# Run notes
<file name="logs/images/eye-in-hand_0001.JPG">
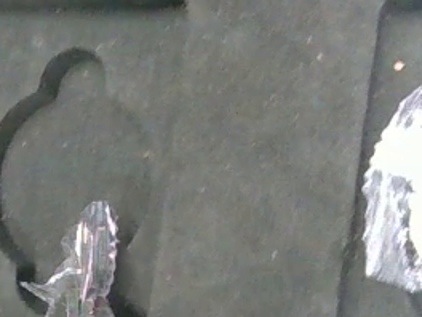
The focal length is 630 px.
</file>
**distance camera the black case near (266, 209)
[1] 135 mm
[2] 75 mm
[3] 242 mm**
1

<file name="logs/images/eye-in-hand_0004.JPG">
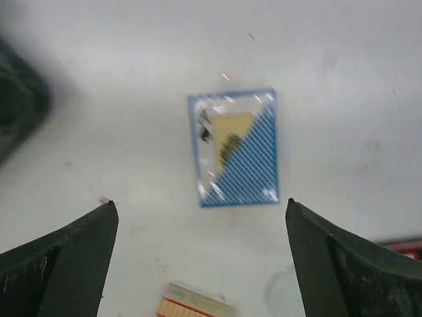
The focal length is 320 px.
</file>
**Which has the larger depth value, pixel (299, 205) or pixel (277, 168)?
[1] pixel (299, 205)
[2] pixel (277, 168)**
2

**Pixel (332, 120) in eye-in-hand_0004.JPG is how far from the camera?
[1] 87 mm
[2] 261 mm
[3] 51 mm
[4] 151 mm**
2

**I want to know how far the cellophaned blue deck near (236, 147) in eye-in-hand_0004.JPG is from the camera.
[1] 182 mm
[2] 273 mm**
2

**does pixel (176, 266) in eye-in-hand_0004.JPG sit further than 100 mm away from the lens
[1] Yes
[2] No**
1

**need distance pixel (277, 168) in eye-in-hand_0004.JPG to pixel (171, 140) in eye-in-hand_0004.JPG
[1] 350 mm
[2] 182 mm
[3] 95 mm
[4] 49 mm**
3

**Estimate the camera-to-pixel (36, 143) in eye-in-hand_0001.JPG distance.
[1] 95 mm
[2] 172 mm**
2

